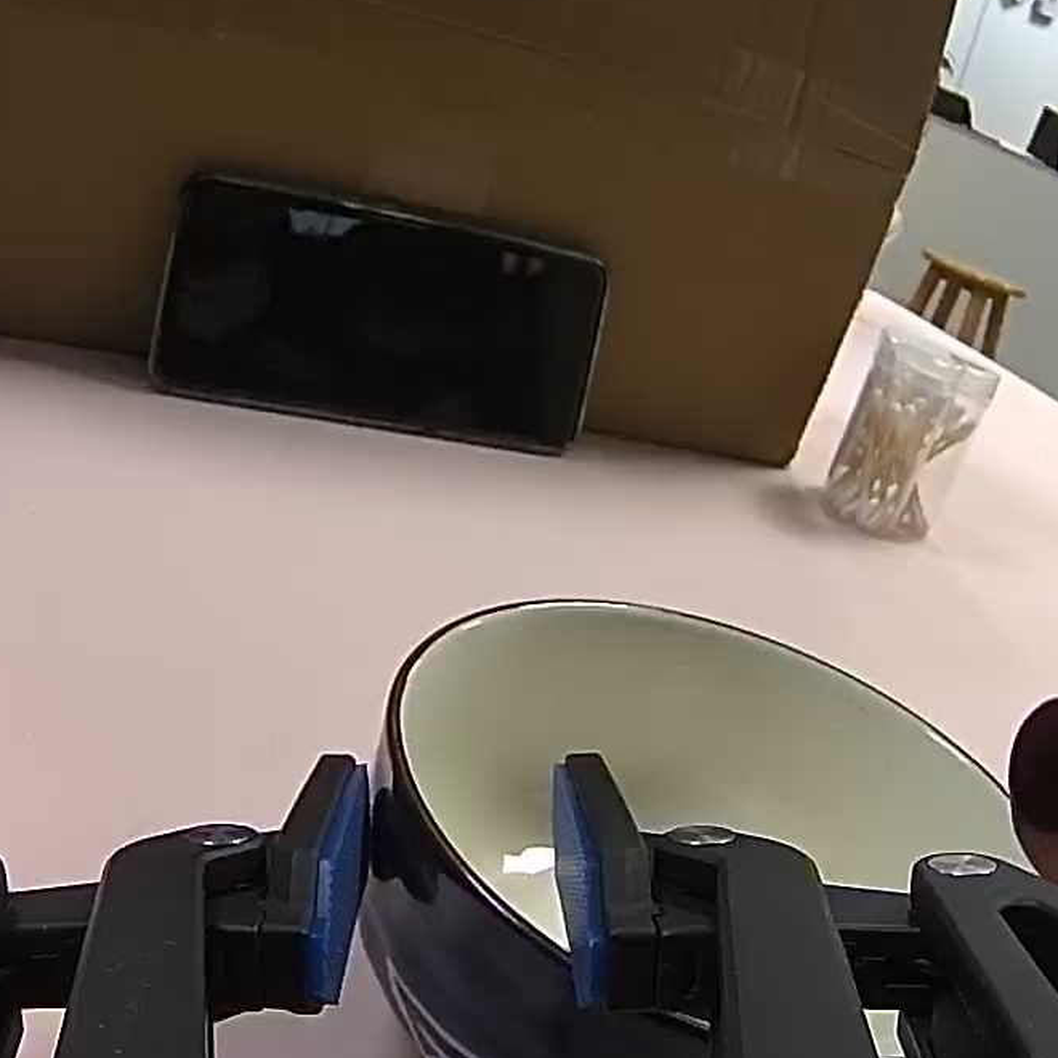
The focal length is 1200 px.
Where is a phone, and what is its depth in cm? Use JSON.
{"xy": [297, 302], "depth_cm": 42.2}
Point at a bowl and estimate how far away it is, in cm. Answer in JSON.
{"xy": [715, 728], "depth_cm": 20.6}
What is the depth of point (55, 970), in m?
0.089
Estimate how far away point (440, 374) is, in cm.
44.6
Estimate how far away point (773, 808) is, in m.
0.201
